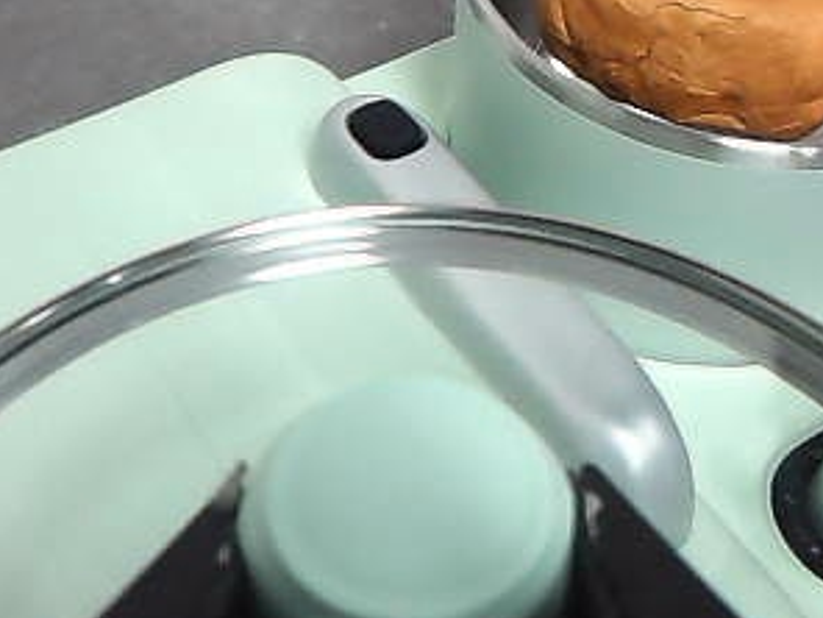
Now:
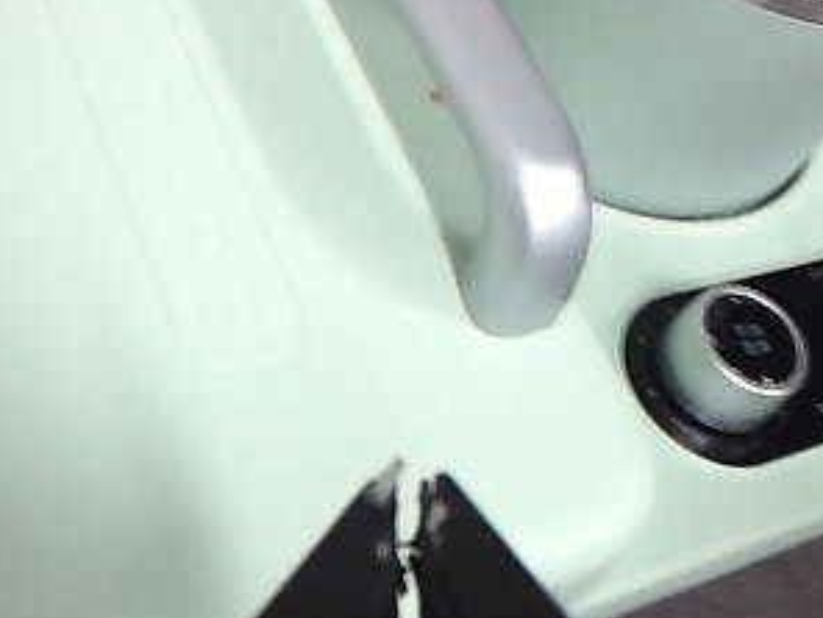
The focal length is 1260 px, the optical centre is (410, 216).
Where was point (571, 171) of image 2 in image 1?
[652, 417]
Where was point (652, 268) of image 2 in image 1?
[784, 415]
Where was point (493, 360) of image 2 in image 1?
hidden
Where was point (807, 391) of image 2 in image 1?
out of view
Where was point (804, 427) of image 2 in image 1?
out of view
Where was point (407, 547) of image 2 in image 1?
on the gripper
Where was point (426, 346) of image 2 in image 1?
hidden
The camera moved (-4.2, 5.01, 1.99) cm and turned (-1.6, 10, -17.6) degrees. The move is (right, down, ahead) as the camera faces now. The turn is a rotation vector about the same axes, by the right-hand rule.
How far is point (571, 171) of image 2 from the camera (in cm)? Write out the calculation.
Same point in image 1: (652, 417)
Lens distortion: small
Corrected for the turn = (652, 417) rotated by (1.6, -10, 17.6) degrees = (367, 408)
Disparity in y = 408 − 171 = 237 px
Pixels from centre = 408 − 216 = 192 px
Depth = (focal length × move down − pixels from centre × move ahead) ÷ disparity = (1260 × 5.01 − 192 × 1.99) ÷ 237 = (6312.6 − 382.08) ÷ 237 = 5930.52 ÷ 237 = 25.0 cm
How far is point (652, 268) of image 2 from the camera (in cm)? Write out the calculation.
Same point in image 1: (784, 415)
Lens distortion: small
Corrected for the turn = (784, 415) rotated by (1.6, -10, 17.6) degrees = (488, 441)
Disparity in y = 441 − 268 = 173 px
Pixels from centre = 441 − 216 = 225 px
Depth = (focal length × move down − pixels from centre × move ahead) ÷ disparity = (1260 × 5.01 − 225 × 1.99) ÷ 173 = (6312.6 − 447.75) ÷ 173 = 5864.85 ÷ 173 = 33.9 cm
